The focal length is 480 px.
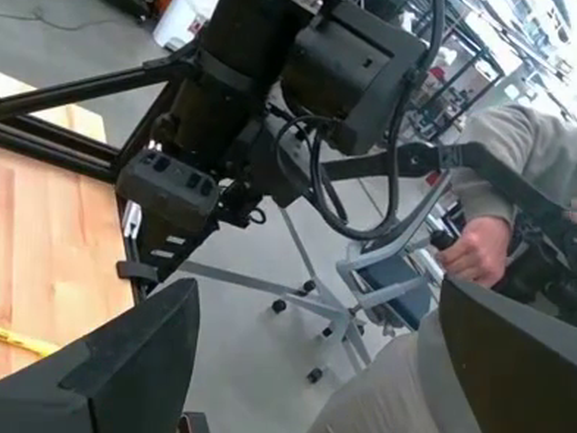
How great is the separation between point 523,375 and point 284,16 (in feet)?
0.817

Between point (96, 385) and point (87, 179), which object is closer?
point (96, 385)

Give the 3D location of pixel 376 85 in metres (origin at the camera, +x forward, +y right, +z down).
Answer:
(0.257, 0.047, -0.070)

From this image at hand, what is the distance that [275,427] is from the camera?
1.817 metres

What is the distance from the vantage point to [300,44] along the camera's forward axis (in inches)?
10.47

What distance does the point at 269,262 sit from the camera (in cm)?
262.9

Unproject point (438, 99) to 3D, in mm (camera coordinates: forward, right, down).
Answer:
(4679, 1465, -1150)

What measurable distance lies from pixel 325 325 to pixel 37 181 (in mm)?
2092

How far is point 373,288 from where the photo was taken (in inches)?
75.86

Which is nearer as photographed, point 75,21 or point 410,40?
point 410,40

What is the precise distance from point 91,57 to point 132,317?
3286 millimetres

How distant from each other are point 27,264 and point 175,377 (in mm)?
534

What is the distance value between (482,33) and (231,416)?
446.6 centimetres

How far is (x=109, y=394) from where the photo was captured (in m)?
0.062

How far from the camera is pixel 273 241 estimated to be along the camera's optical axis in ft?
9.232

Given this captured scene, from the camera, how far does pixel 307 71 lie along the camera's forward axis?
267 mm

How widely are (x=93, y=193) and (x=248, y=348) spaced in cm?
145.5

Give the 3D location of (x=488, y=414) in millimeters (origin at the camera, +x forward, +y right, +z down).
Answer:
(88, 37, 37)

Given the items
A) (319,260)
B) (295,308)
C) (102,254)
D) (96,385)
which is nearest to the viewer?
(96,385)

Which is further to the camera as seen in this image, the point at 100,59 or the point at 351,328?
the point at 100,59

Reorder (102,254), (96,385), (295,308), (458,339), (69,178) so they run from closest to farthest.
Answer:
(96,385)
(458,339)
(102,254)
(69,178)
(295,308)

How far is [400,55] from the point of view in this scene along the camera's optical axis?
0.854ft

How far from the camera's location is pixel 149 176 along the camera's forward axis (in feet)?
0.869
